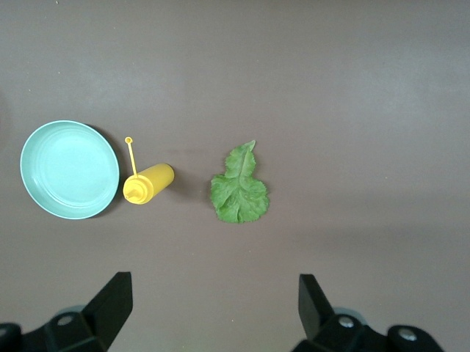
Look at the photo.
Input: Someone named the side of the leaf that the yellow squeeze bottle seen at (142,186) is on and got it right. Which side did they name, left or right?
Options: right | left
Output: left
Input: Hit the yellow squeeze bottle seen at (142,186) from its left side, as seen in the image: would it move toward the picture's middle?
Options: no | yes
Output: yes
